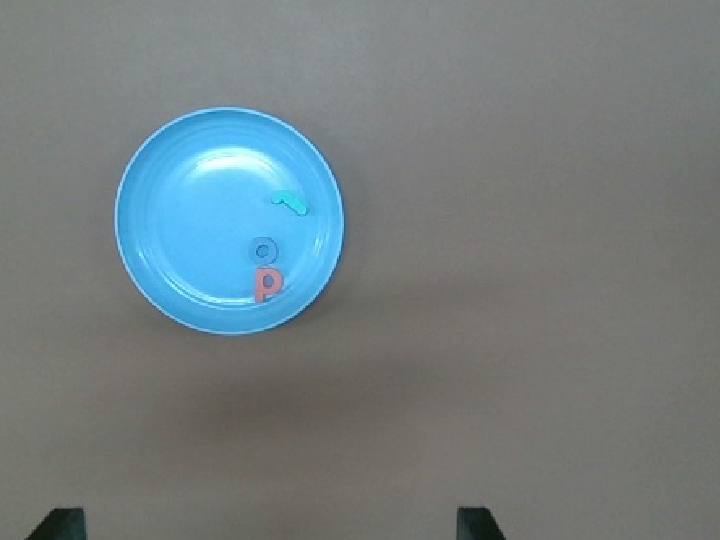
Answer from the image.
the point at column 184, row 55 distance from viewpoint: 535 mm
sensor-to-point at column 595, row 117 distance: 581 mm
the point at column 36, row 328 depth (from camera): 559 mm
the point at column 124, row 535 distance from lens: 601 mm
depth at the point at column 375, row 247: 579 mm
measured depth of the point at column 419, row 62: 556 mm
